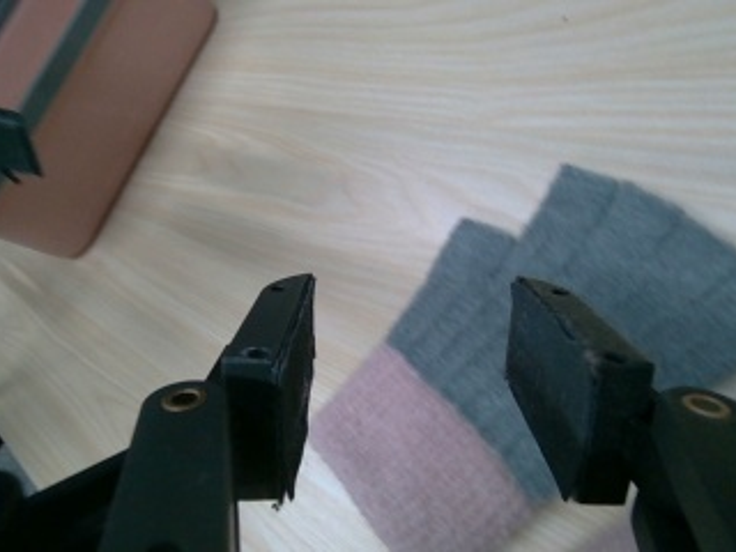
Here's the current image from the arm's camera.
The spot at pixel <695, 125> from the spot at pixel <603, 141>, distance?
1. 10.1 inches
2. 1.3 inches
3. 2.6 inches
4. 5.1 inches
2.
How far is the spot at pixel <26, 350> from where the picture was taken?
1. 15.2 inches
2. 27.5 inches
1.
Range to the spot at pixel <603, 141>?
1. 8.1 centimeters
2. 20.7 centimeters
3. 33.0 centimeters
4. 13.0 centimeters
2.
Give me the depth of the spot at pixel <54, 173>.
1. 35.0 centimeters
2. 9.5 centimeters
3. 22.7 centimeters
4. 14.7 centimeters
1.
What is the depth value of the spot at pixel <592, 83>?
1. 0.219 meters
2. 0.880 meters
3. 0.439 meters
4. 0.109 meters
1.
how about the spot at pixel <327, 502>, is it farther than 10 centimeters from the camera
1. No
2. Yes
2.
